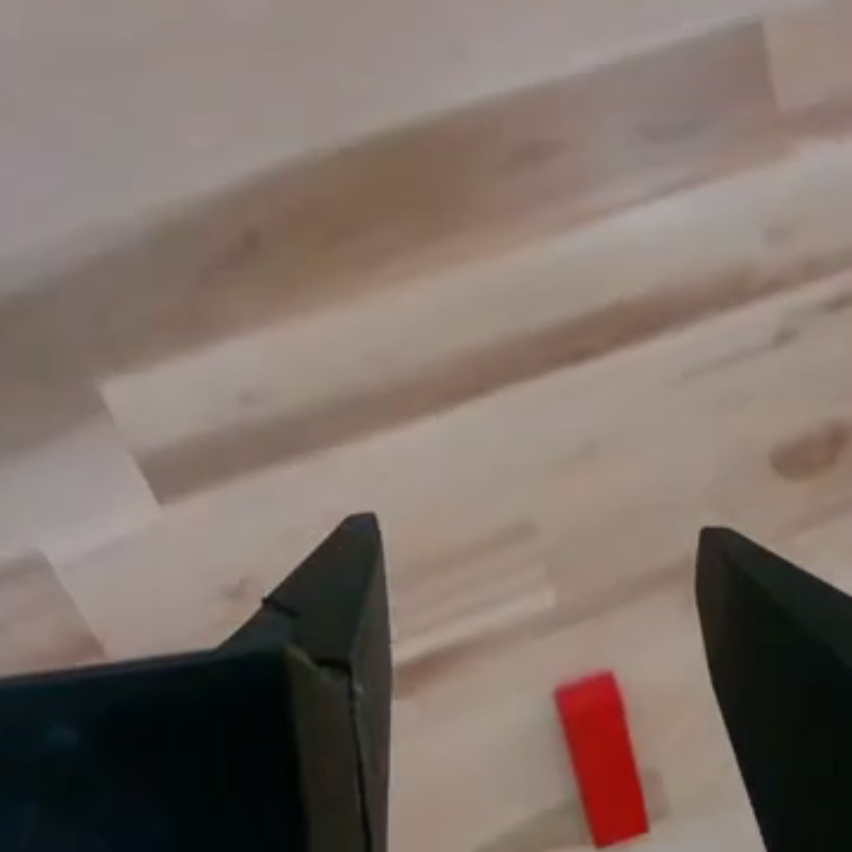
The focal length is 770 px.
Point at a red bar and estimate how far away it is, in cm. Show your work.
Pixel: (590, 701)
Endpoints: (573, 767), (632, 752)
Apparent span = sqrt((632 - 573)**2 + (767 - 752)**2) = 61 px
Actual span ~ 2.5 cm
Distance from the camera = focal length * actual span / apparent span = 770 * 2.5 / 61 = 31.6 cm
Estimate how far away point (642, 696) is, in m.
0.314
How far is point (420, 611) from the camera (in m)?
0.281
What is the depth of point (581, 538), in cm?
28.3
